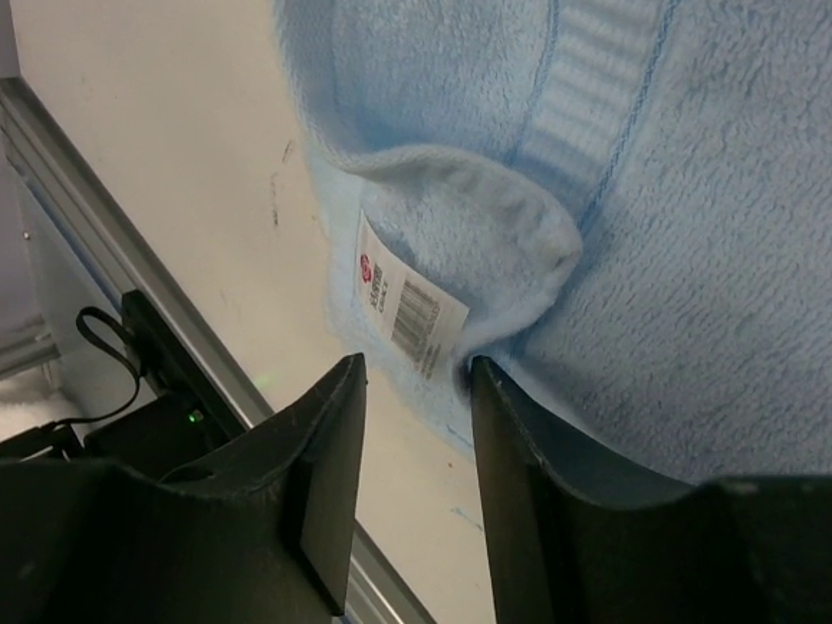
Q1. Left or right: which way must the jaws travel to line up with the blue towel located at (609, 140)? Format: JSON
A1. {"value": "right"}

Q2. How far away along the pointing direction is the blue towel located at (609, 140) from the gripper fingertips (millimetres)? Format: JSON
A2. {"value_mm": 20}

